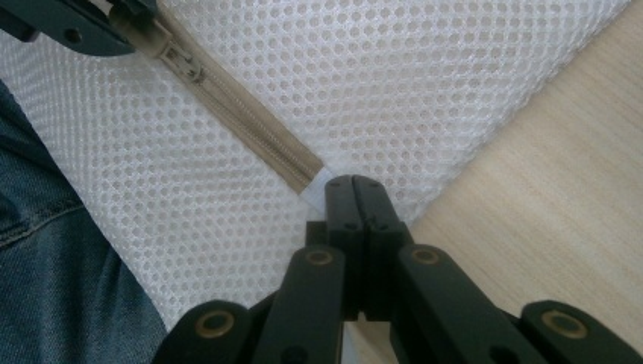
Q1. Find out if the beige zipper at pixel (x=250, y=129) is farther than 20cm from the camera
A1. no

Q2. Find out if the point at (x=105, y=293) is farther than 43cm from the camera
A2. no

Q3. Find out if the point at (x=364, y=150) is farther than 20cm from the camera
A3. no

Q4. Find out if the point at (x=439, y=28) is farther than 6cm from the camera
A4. yes

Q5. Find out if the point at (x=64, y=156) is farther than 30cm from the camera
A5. no

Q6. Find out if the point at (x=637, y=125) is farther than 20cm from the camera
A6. no

